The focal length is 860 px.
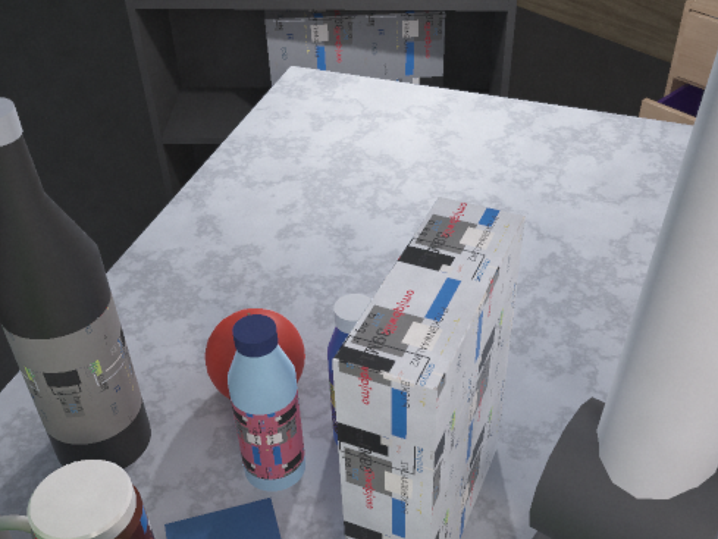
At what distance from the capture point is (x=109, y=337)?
62.4 centimetres

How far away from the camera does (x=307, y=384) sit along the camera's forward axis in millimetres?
757

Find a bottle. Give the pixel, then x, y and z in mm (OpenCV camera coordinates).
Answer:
[55, 303], at (-199, 23, 577)

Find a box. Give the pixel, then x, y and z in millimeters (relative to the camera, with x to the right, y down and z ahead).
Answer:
(425,401), at (34, 69, 441)

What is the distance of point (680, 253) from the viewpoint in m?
0.41

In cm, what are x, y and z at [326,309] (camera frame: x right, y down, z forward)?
(-3.1, 3.9, 83.5)

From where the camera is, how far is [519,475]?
672 millimetres

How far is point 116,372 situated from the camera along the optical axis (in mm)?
642

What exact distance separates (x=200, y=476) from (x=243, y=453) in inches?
2.05

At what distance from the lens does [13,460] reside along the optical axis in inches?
27.63

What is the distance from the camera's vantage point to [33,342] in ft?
1.95

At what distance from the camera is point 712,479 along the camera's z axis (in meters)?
0.46

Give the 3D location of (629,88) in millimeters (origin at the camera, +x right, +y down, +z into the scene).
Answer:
(848, -565, 2691)
